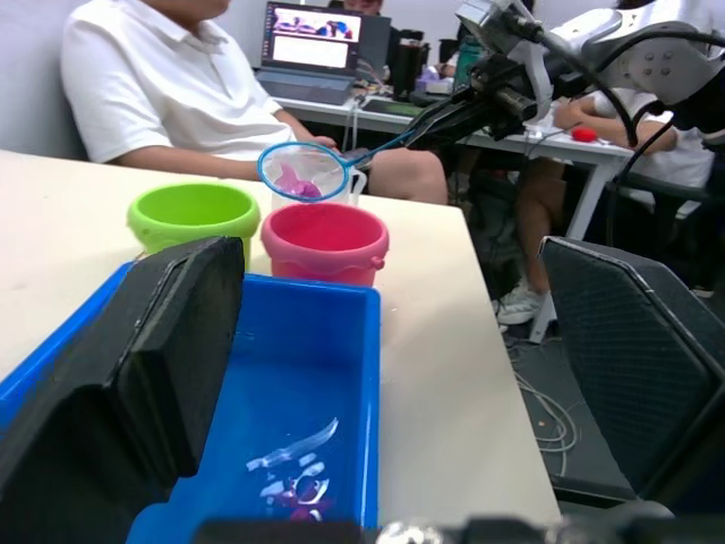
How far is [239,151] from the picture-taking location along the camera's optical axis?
0.948 m

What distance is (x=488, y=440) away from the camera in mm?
322

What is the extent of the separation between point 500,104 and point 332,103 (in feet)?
3.100

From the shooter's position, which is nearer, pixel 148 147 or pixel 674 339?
pixel 674 339

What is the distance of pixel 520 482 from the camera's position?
295 mm

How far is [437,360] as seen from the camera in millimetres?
393

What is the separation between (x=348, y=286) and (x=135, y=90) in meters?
0.711

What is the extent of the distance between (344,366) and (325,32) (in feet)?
4.428

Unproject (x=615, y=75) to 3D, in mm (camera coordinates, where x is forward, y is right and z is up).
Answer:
(346, 202, 154)

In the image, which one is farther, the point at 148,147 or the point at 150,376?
the point at 148,147

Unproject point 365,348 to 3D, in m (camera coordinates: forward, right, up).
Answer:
(0.270, 0.003, -0.048)

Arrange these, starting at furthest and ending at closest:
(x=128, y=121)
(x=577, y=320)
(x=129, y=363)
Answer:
(x=128, y=121)
(x=577, y=320)
(x=129, y=363)

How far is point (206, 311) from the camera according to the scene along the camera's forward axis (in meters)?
0.074

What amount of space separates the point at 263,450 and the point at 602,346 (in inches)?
9.73

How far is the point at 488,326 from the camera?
445mm

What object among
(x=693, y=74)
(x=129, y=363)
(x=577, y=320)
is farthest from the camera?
(x=693, y=74)

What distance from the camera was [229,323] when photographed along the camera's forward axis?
3.46 inches

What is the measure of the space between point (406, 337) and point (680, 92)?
0.986 feet

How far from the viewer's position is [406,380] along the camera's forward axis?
1.198 ft

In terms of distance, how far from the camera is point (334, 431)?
0.973 ft

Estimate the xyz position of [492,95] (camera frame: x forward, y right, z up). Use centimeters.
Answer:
(35.7, 10.7, 14.1)

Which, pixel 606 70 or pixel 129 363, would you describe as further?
pixel 606 70
